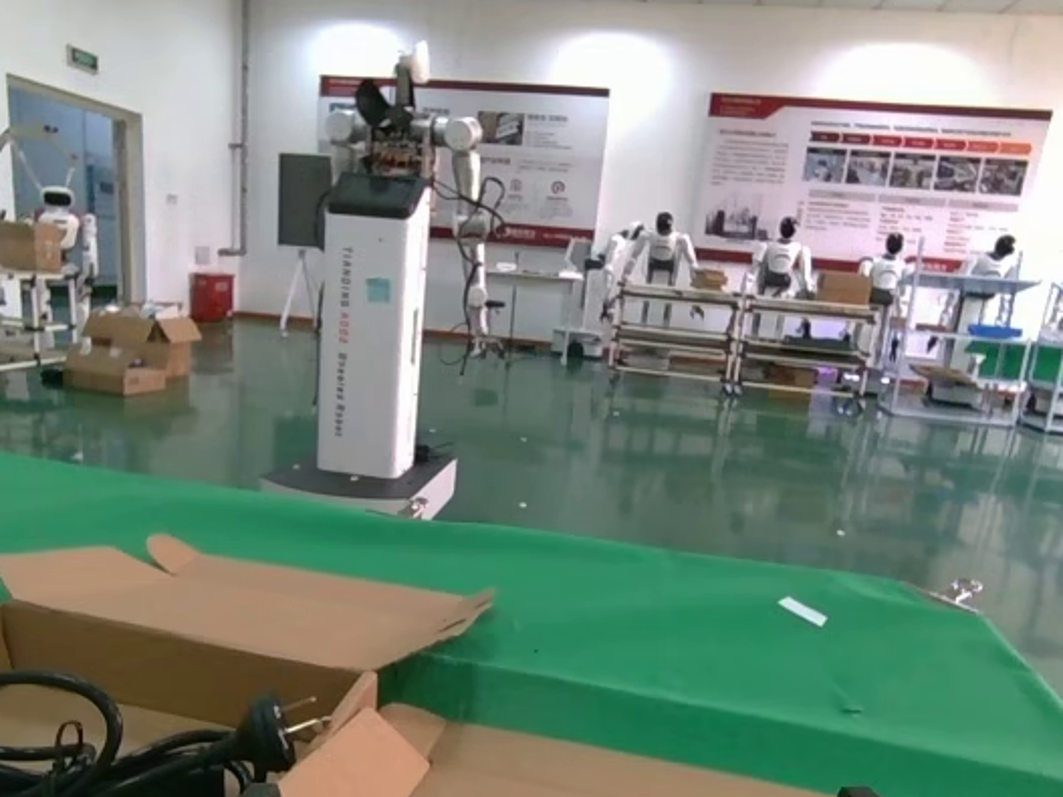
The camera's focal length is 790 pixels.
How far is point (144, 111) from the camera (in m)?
5.86
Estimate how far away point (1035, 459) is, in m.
4.65
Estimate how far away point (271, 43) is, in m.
6.41
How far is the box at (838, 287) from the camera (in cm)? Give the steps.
True span ≈ 34.1 cm
Opposite edges: (820, 285), (870, 291)
Span in pixels = √((870 − 820)² + (291 − 285)²) = 50 px
Depth = focal length × true span / span in pixels = 790 × 34.1 / 50 = 538.8 cm
